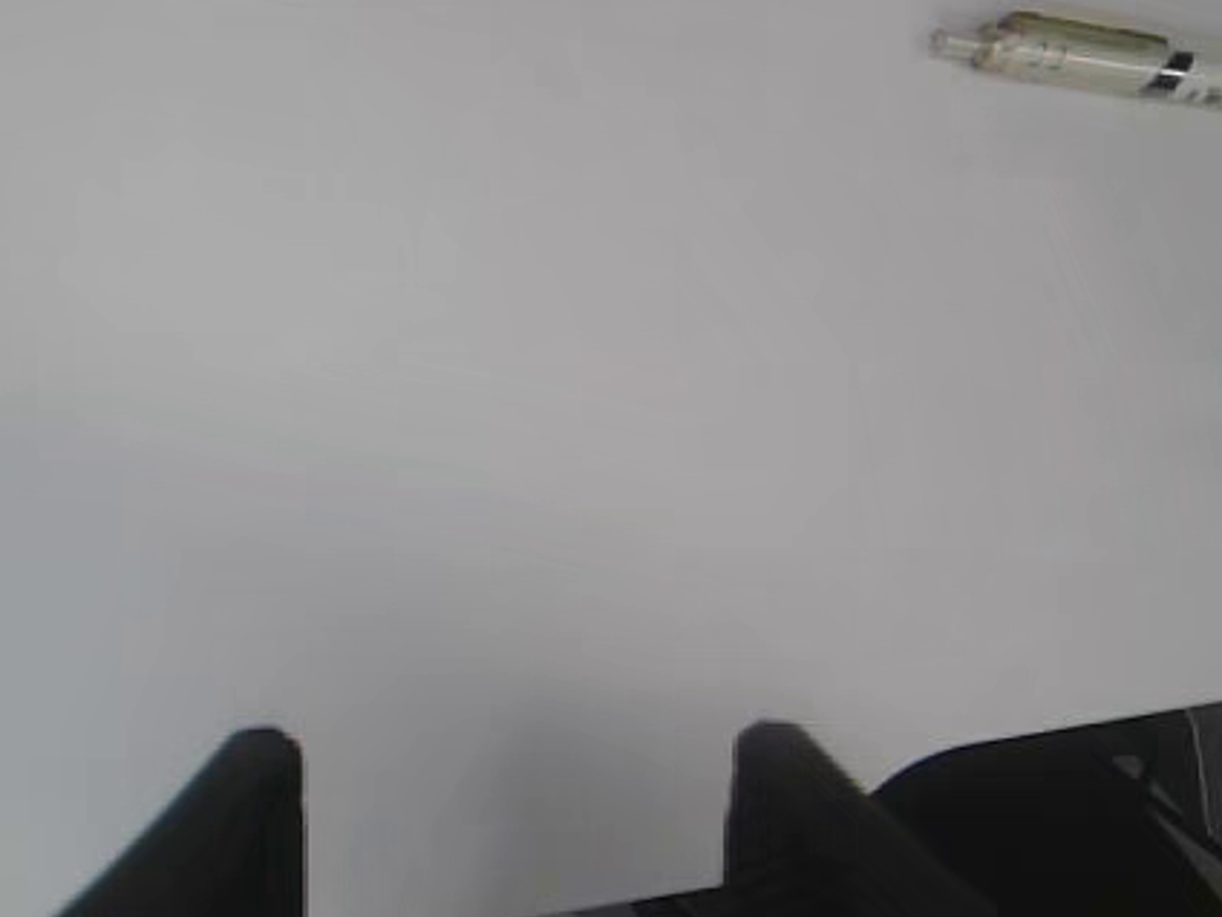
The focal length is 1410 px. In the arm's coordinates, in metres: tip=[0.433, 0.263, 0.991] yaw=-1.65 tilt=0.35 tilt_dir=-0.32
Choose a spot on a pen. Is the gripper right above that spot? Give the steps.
Pen: at (1030, 47)
Spot straight below the gripper: (425, 556)
Offset right in the image ≈ 0.145 m
Offset up in the image ≈ 0.124 m
Image right, in the arm's axes = (cos(yaw), sin(yaw)) = (cos(-1.65), sin(-1.65)) = (-0.079, -0.997)
Image up, in the arm's axes = (-sin(yaw), cos(yaw)) = (0.997, -0.079)
Move = offset right · image right + offset up · image up = 0.145 · (-0.079, -0.997) + 0.124 · (0.997, -0.079) = (0.112, -0.154) m
New position = tip + move = (0.433, 0.263) + (0.112, -0.154) = (0.545, 0.109) m
Length of the move = √(0.112² + (-0.154)²) = 0.190 m
Lined up (within 0.02 m)? 0.190 ≥ 0.02, so no
